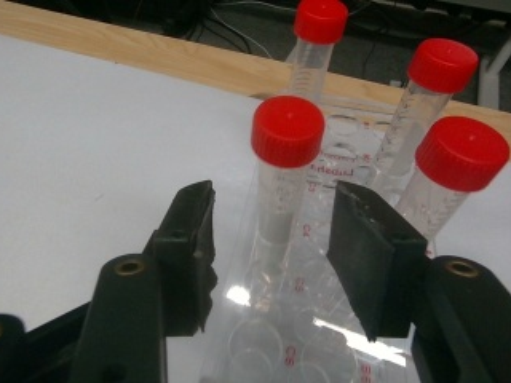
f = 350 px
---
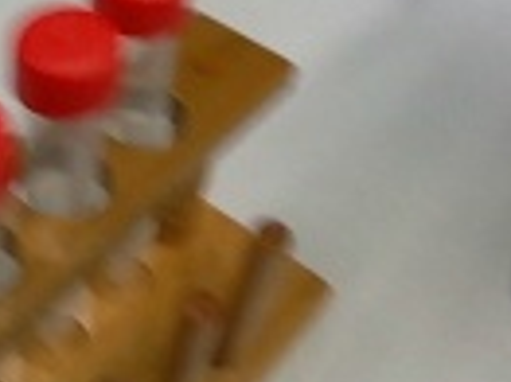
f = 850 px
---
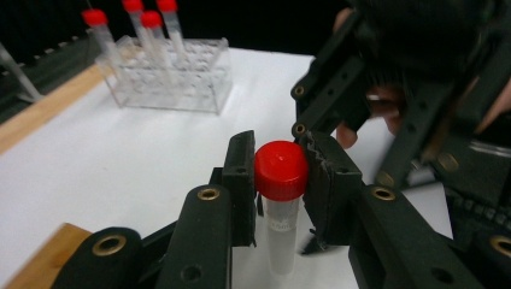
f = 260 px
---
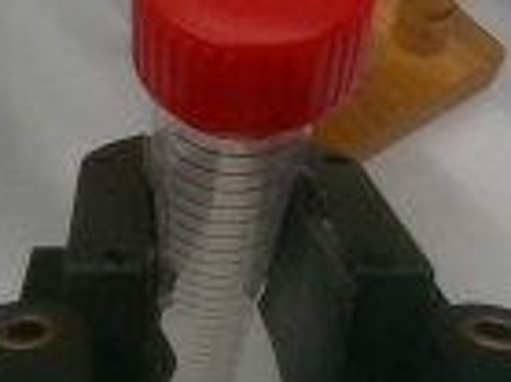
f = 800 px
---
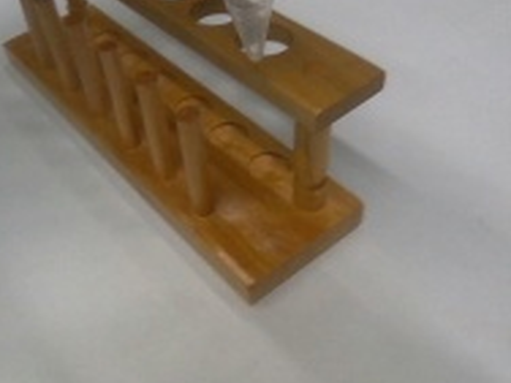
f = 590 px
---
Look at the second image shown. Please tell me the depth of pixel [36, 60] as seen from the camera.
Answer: About 14.4 centimetres
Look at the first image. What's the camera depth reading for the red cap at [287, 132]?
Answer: About 9.6 centimetres
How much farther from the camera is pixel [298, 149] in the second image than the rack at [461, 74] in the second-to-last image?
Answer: 11.4 centimetres
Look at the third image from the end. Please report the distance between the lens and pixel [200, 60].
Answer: About 33.5 centimetres
